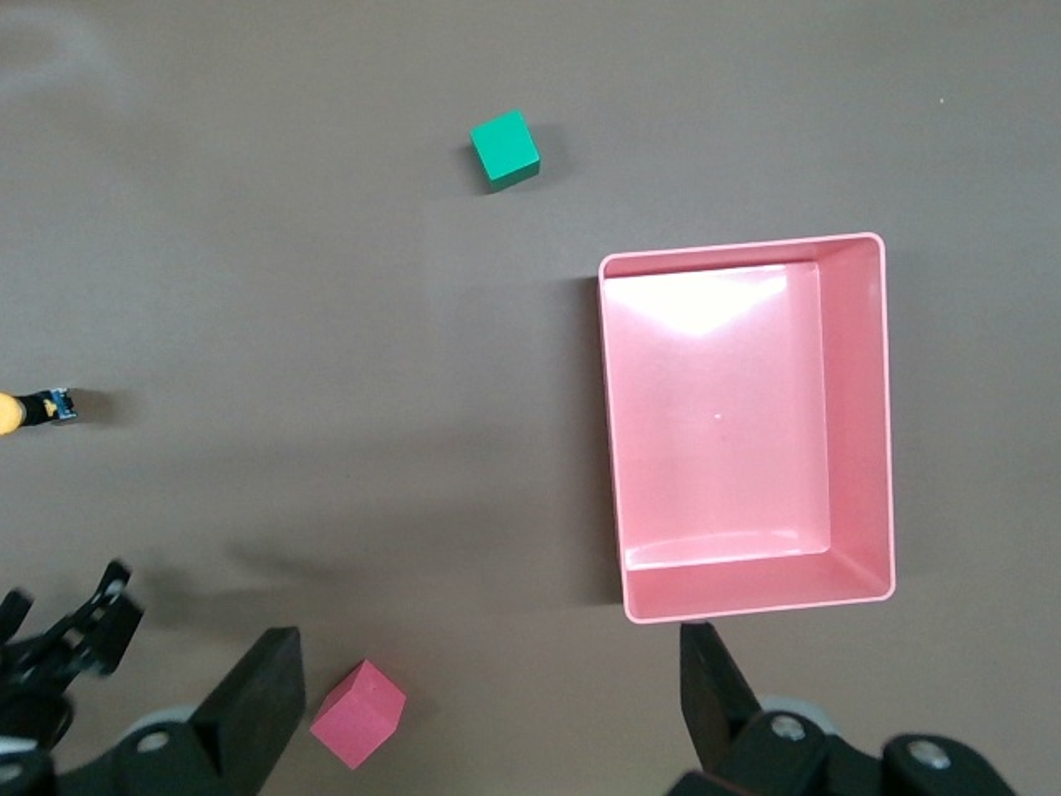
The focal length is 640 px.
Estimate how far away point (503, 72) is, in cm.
60.7
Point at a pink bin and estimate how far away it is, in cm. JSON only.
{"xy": [746, 352], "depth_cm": 63.8}
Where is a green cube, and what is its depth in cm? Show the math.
Location: (503, 141)
Opposite edges: (494, 119), (519, 181)
Apparent size = √((519 - 494)² + (181 - 119)²) = 67 px
Real size ≈ 5.7 cm
Depth = focal length × real size / apparent size = 640 × 5.7 / 67 = 54.4 cm
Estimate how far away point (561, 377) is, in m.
0.64
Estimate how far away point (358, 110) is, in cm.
60.9
